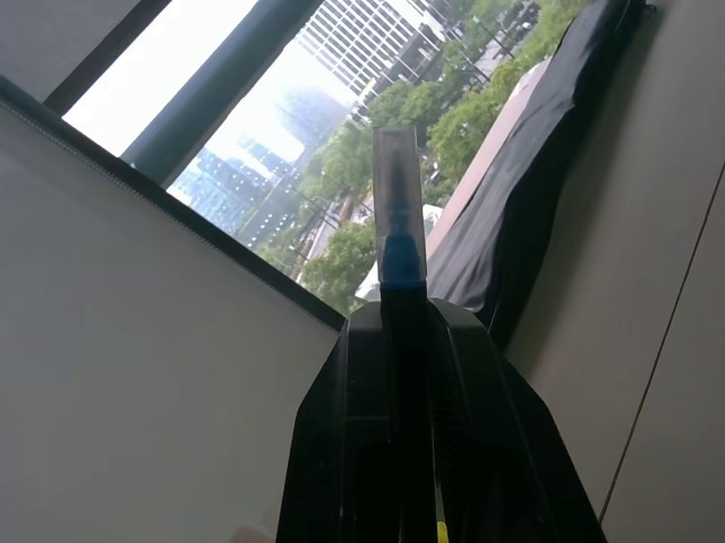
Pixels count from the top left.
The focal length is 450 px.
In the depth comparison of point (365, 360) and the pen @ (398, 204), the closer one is point (365, 360).
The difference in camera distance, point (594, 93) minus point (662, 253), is twenty-three centimetres.
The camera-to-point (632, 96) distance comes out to forty-two centimetres.
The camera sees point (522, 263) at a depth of thirty-nine centimetres.
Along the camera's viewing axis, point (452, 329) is eight centimetres out.
